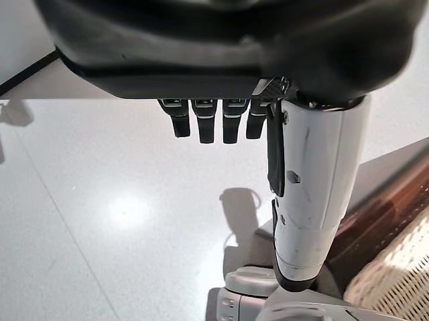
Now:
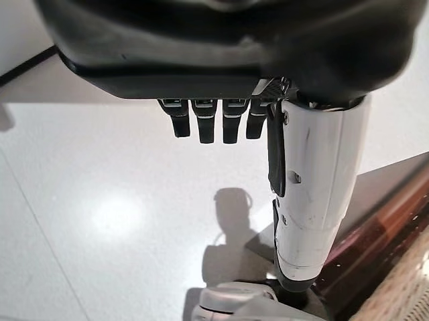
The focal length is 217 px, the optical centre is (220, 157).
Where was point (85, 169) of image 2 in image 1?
[101, 161]
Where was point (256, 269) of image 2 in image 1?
[267, 253]
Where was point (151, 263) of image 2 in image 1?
[165, 248]
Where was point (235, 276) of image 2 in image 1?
[245, 261]
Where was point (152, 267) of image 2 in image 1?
[166, 252]
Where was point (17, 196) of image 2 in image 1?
[39, 186]
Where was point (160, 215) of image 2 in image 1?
[173, 203]
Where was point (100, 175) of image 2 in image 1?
[116, 166]
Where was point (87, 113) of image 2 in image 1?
[102, 108]
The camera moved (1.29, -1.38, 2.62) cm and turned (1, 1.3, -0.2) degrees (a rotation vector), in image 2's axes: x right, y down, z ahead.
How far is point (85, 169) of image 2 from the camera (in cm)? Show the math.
Match in image 1: (101, 161)
Lens distortion: small
Corrected for the turn = (101, 161) rotated by (-1, -1.3, 0.2) degrees = (94, 164)
Parallax in x = 94 - 85 = 9 px, too small to triangulate
Depth by eye ≈ 64.5 cm
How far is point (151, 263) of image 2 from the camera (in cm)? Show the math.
Match in image 1: (165, 248)
Lens distortion: small
Corrected for the turn = (165, 248) rotated by (-1, -1.3, 0.2) degrees = (159, 253)
Parallax in y = 253 - 263 = -10 px
Pixels from centre = 253 - 157 = 96 px
Depth = (focal length * move down - pixels from centre * move ahead) / parallax = (217 * (-1.38) - 96 * 2.62) / (-10) = (-299.46 - 251.52) / (-10) = -550.98 / (-10) = 55.1 cm
